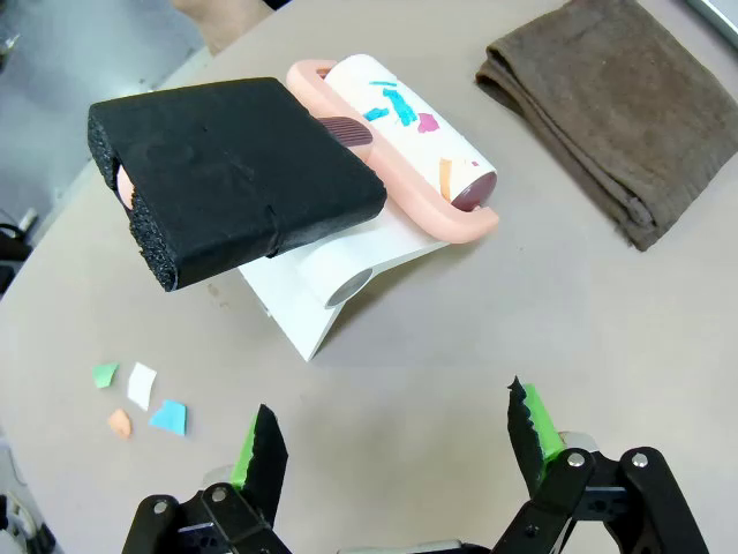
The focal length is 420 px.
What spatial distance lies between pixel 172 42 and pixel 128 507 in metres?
1.560

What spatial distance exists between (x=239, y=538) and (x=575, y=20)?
0.343m

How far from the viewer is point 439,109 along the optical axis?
24.7 centimetres

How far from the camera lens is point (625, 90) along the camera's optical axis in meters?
0.222

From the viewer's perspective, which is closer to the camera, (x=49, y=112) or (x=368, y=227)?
(x=368, y=227)

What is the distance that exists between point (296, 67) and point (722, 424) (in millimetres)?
339

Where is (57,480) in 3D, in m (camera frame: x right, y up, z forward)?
(-0.279, -0.158, 0.261)

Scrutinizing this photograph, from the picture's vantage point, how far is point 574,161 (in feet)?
0.741

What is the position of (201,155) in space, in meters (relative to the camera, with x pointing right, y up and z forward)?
(-0.056, 0.046, 0.120)

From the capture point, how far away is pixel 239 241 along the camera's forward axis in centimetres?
11.4

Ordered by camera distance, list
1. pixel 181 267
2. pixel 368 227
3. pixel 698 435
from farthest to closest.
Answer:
pixel 698 435
pixel 368 227
pixel 181 267

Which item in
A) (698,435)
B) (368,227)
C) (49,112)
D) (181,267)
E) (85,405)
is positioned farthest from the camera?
(49,112)

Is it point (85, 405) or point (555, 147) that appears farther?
point (85, 405)

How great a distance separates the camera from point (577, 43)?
0.753 feet

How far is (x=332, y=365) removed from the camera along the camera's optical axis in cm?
24.0

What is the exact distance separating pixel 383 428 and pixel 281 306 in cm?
9.1

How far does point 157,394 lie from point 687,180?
38.1cm

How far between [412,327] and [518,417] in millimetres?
119

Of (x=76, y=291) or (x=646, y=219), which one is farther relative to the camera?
(x=76, y=291)

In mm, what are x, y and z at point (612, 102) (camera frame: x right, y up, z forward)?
(155, 129, 223)

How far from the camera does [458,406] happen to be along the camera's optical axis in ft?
0.748

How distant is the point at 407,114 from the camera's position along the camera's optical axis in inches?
7.27

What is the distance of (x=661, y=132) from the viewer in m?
0.216
